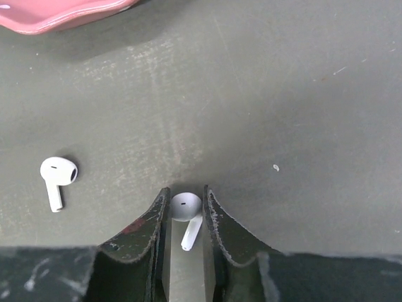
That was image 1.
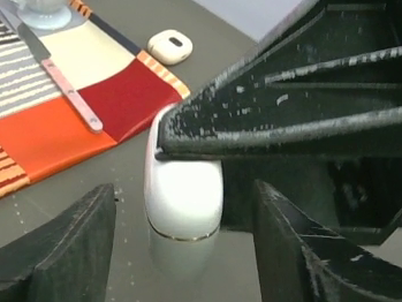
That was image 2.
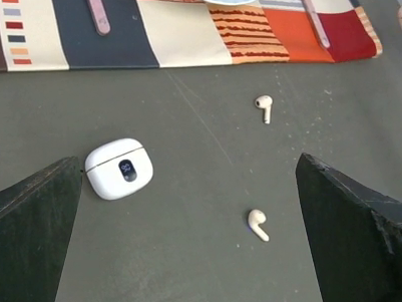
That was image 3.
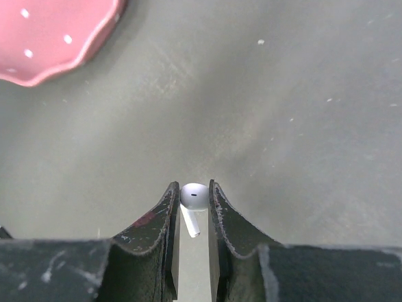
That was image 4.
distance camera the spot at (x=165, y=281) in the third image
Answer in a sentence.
The camera sees the spot at (x=165, y=281) in the third image at a depth of 327 millimeters.

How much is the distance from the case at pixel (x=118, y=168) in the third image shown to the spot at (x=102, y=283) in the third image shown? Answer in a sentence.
The case at pixel (x=118, y=168) in the third image shown and the spot at (x=102, y=283) in the third image shown sit about 87 millimeters from each other.

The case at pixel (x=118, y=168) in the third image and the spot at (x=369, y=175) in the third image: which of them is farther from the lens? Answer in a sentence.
Comparing how far the case at pixel (x=118, y=168) in the third image and the spot at (x=369, y=175) in the third image are from the camera, the farther is the spot at (x=369, y=175) in the third image.

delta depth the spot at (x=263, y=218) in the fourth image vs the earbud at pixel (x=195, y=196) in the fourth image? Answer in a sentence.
Behind the earbud at pixel (x=195, y=196) in the fourth image, at a greater camera distance, sits the spot at (x=263, y=218) in the fourth image, by 57 millimeters.

